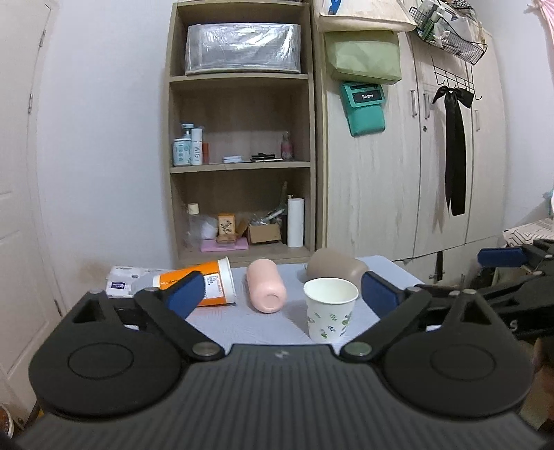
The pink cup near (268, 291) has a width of 6cm.
